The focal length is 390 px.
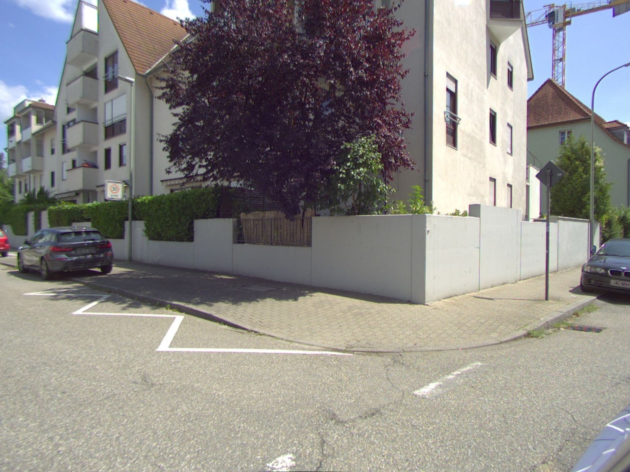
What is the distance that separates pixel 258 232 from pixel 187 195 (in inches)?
130

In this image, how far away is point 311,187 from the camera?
342 inches

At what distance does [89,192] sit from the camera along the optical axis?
24990 mm

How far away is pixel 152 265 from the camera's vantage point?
13397 millimetres

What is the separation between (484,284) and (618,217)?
56.4 ft

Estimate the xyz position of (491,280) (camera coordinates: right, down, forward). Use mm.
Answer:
(4417, 1061, 9908)

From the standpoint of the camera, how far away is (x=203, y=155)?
933 cm

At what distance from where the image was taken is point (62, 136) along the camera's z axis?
2828cm

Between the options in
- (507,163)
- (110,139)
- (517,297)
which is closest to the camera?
(517,297)

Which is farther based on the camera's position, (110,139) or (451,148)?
(110,139)

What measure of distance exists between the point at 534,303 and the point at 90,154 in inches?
1036

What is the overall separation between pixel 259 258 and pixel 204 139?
3594 millimetres

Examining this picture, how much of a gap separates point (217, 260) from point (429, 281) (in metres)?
6.69

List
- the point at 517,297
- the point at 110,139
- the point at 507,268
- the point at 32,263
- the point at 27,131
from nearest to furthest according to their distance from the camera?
the point at 517,297, the point at 507,268, the point at 32,263, the point at 110,139, the point at 27,131

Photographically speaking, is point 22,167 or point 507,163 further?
point 22,167

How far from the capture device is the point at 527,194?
70.5 feet

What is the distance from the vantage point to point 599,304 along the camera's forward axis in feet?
28.3

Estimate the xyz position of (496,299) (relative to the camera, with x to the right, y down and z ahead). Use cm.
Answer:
(372, 126, 814)

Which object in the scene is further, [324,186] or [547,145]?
[547,145]

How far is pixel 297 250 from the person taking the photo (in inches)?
385

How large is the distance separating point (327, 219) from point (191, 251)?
564 centimetres

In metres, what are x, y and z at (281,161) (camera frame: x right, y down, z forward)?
(-0.70, -1.48, 8.02)

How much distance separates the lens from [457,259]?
8.55m
